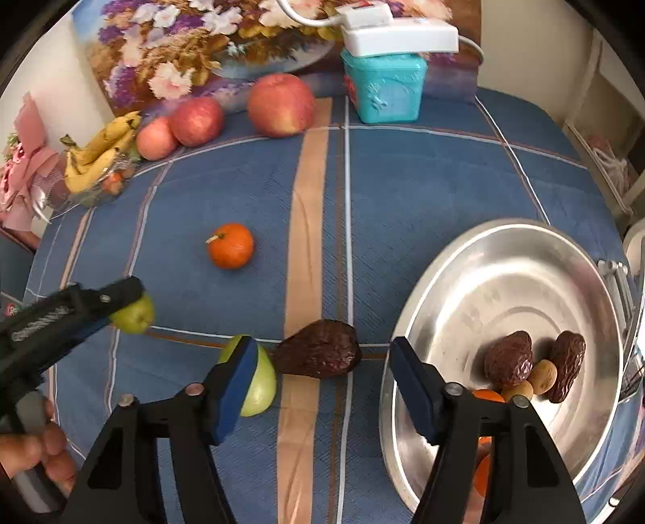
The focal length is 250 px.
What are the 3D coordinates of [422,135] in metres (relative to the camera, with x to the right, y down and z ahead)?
(0.110, -0.155, 0.223)

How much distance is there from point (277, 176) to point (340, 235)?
9.3cm

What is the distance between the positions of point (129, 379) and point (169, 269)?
121 mm

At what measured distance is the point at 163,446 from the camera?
0.148 meters

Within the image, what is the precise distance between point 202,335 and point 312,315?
0.304ft

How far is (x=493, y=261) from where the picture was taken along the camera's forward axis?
154mm

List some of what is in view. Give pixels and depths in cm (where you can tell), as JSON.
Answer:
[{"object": "white power strip", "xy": [399, 32]}, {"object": "mandarin", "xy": [230, 246], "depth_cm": 17.8}, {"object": "dark brown avocado", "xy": [320, 354], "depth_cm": 13.7}, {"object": "teal box", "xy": [385, 91], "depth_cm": 19.7}, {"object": "metal bowl", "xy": [443, 258], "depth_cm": 14.1}]

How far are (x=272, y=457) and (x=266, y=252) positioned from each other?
0.519ft

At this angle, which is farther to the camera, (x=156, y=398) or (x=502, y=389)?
(x=156, y=398)

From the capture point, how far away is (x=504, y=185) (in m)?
0.186

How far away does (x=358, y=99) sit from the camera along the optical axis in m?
0.219

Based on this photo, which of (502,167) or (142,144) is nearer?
(502,167)

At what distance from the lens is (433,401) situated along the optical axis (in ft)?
0.221

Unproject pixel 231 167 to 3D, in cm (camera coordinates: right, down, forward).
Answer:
(-9.9, -12.1, 24.2)

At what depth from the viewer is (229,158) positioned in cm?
25.1

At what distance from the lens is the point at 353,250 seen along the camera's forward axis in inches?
7.21

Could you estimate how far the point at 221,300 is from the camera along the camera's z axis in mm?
190
